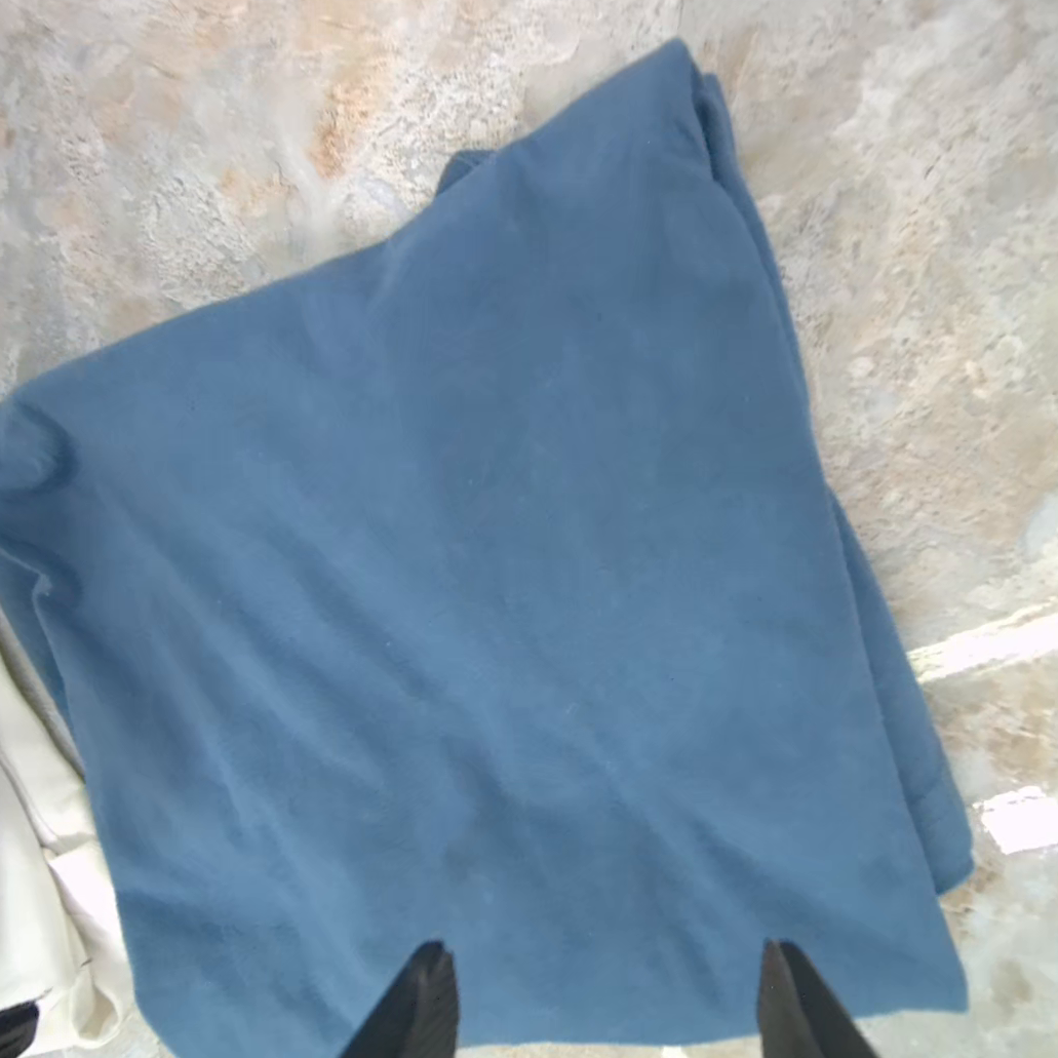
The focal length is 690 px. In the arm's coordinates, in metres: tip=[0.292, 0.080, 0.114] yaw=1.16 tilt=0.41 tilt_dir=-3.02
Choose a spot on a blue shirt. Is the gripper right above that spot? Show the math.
Blue shirt: pixel (474, 609)
Going straight down, the gripper lands at: (702, 753)
Gap right in the image ~ -0.060 m
Gap up in the image ~ 0.034 m
Image right, in the arm's axes = (cos(yaw), sin(yaw)) = (cos(1.16), sin(1.16)) = (0.399, 0.917)
Image up, in the arm's axes = (-sin(yaw), cos(yaw)) = (-0.917, 0.399)
Move = gap right * image right + gap up * image up = -0.060 * (0.399, 0.917) + 0.034 * (-0.917, 0.399) = (-0.055, -0.041) m
New position = tip + move = (0.292, 0.080) + (-0.055, -0.041) = (0.237, 0.039) m
Length of the move = sqrt((-0.055)**2 + (-0.041)**2) = 0.069 m
Lined up (within 0.02 m)? 0.069 >= 0.02, so no
